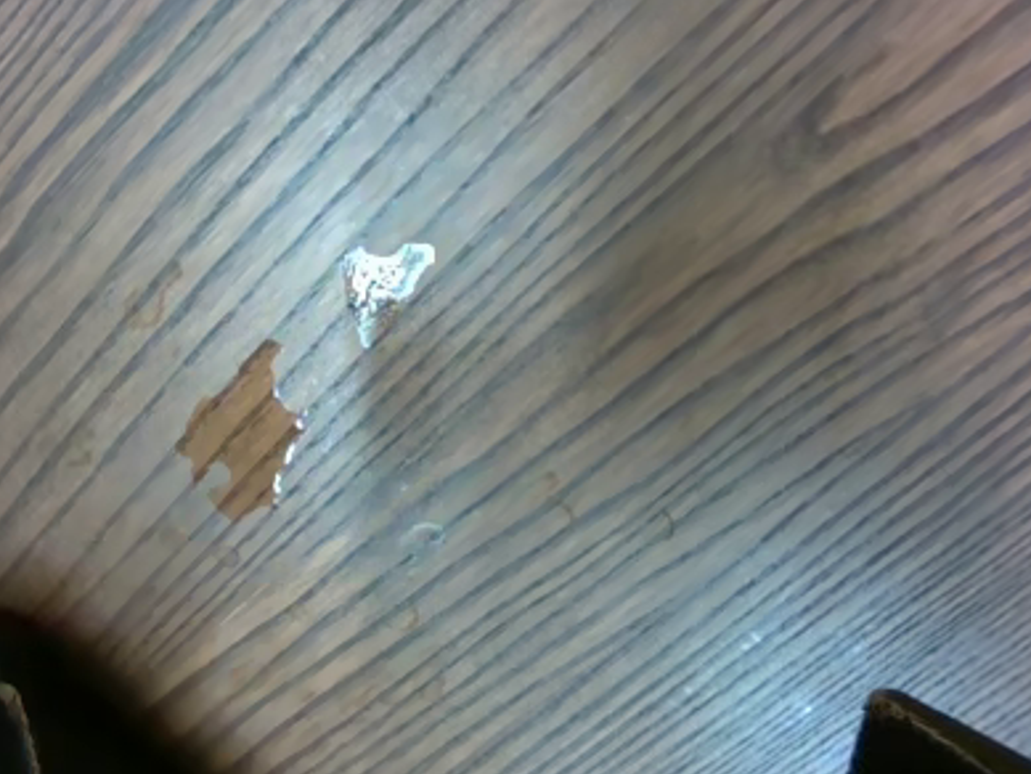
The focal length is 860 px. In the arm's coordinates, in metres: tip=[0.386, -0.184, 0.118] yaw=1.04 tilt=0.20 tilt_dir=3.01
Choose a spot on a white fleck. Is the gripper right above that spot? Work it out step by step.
White fleck: at (388, 276)
Going straight down, the gripper lands at: (479, 442)
Offset right in the picture: about -0.023 m
Offset up in the picture: about 0.040 m
Picture right, in the arm's axes = (cos(yaw), sin(yaw)) = (cos(1.04), sin(1.04)) = (0.506, 0.862)
Picture up, in the arm's axes = (-sin(yaw), cos(yaw)) = (-0.862, 0.506)
Move = offset right * picture right + offset up * picture up = -0.023 * (0.506, 0.862) + 0.040 * (-0.862, 0.506) = (-0.046, 0.000) m
New position = tip + move = (0.386, -0.184) + (-0.046, 0.000) = (0.340, -0.184) m
Length of the move = sqrt((-0.046)^2 + 0.000^2) = 0.046 m
Lined up (within 0.02 m)? 0.046 >= 0.02, so no
